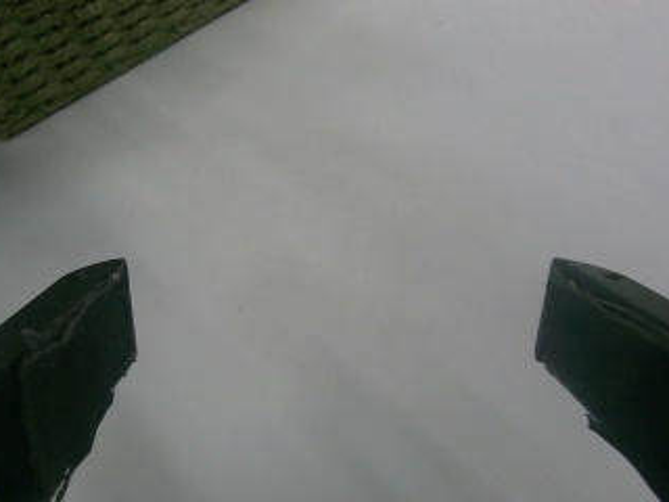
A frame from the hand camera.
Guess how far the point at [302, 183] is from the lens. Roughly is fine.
238 mm
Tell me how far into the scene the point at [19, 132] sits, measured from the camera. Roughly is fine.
279 mm
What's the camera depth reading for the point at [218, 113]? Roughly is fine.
273 mm
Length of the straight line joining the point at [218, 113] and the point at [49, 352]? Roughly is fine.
237 mm
